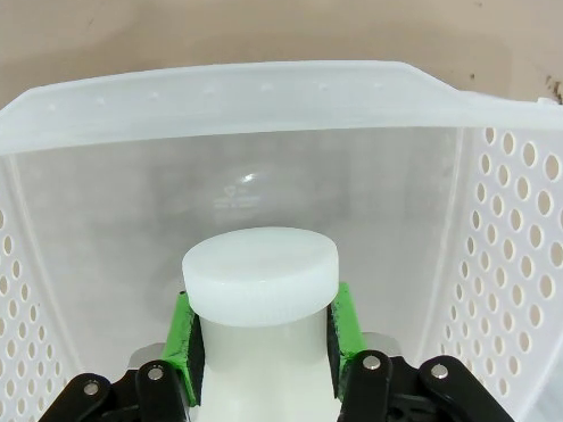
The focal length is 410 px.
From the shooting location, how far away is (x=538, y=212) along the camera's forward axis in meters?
0.118

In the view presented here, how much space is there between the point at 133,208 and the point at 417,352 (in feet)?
0.523

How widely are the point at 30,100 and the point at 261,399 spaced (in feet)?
0.369

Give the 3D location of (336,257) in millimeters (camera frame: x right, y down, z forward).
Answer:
(18, 15, 135)

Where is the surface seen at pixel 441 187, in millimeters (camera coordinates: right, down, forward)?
(67, -10, 165)

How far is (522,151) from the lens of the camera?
12.4 centimetres

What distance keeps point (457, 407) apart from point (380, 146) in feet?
0.329

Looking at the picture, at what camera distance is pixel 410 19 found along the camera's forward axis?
13.5 centimetres

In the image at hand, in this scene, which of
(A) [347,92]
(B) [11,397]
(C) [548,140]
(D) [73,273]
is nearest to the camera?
(A) [347,92]

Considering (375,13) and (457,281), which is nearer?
(375,13)

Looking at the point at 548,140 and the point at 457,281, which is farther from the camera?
the point at 457,281

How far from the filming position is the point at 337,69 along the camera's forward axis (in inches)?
2.66

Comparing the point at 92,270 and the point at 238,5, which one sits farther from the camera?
the point at 92,270

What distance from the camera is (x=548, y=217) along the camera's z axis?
0.113 m

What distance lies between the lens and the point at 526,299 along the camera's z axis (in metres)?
0.125

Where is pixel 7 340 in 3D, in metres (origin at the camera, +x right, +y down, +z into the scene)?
(-0.112, 0.053, 0.137)

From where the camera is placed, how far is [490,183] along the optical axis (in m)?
0.146

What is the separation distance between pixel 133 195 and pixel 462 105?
12.3 centimetres

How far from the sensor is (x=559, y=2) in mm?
133

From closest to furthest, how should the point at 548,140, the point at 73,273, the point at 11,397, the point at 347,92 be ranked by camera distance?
the point at 347,92 → the point at 548,140 → the point at 11,397 → the point at 73,273

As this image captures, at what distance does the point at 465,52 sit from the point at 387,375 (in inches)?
4.76

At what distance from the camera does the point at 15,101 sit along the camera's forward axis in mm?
64

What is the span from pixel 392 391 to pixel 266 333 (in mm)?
43
